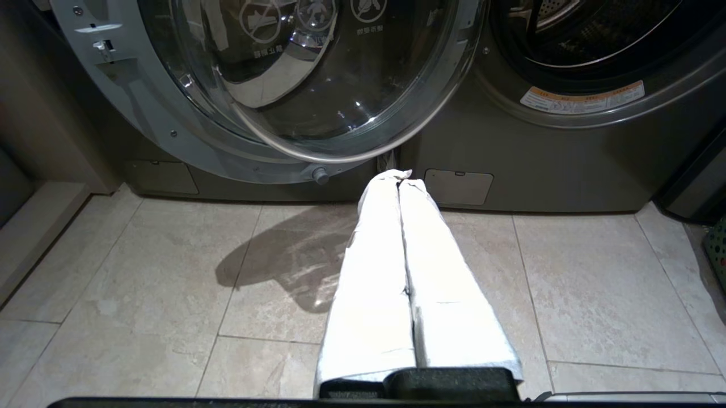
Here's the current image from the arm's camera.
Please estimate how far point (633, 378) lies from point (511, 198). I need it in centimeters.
Around 46.0cm.
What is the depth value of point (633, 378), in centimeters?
Around 73.2cm.
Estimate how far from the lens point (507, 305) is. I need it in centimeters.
Around 84.0cm.
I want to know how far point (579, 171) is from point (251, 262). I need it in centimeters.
Around 82.8cm.
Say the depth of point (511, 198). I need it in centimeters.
Around 96.2cm.
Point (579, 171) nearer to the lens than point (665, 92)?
No.
